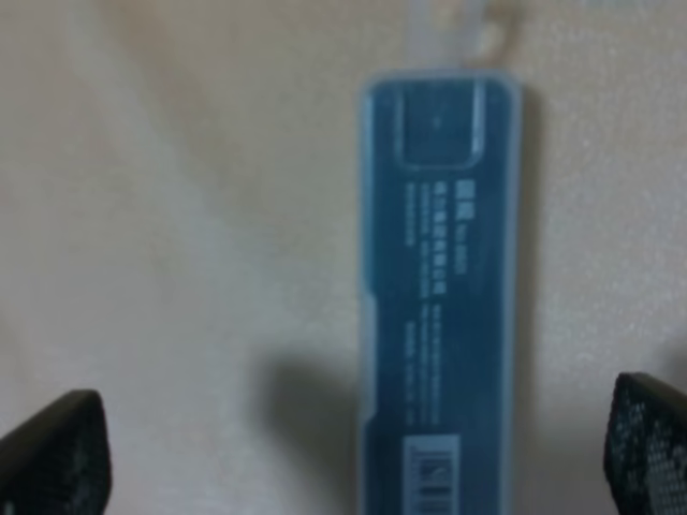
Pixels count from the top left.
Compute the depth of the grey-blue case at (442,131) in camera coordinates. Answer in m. 0.137 meters
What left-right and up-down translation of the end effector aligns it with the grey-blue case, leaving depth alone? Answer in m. right: 0.019 meters, up: 0.046 meters
